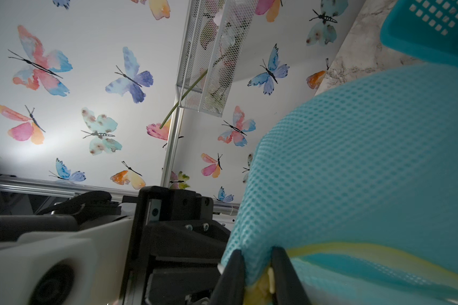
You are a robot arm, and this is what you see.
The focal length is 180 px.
up or down in the picture so the gripper points at the teal basket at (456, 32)
Answer:
up
Relative to the gripper, how far over to the left or right is the teal basket? In m, please.
Answer:
right: 0.30 meters
